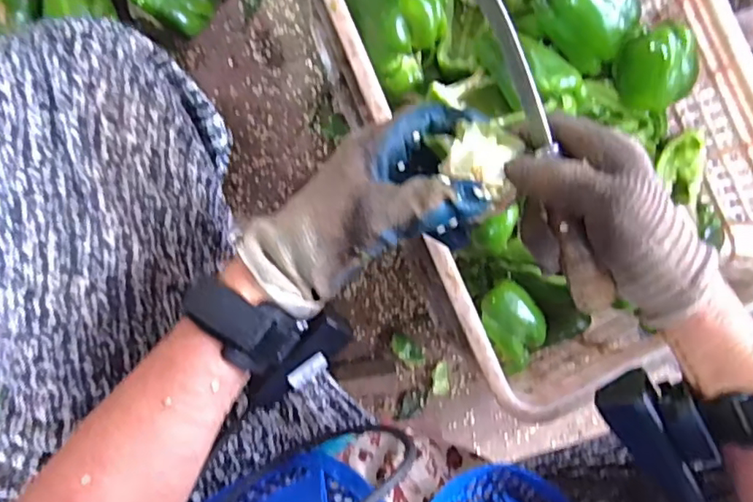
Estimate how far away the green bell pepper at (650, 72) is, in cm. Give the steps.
Edges: (660, 22), (660, 113)
Actual size ≈ 9.0 cm
Apparent size = 113 - 22 = 91 px
Focal length ≈ 570 px
Depth = focal length × actual size / apparent size = 570 × 9.0 / 91 = 56.4 cm
